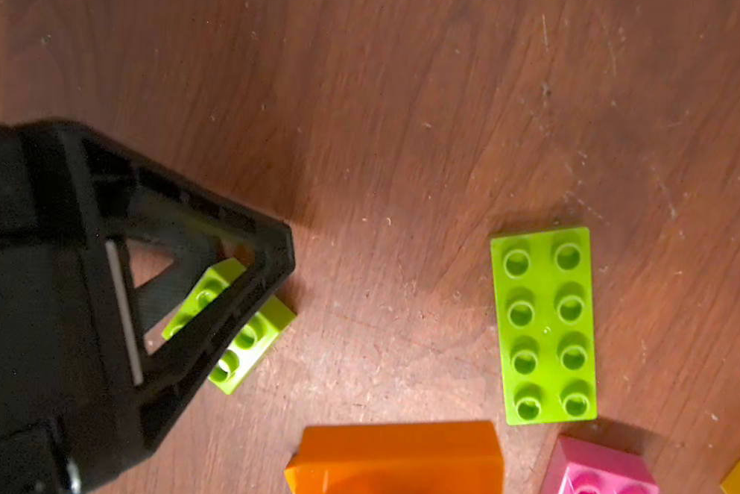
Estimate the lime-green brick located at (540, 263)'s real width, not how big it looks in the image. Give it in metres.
Around 0.031 m across.
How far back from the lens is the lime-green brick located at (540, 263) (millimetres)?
I'd estimate 163 mm.
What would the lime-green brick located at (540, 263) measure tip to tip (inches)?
2.4 in, roughly.
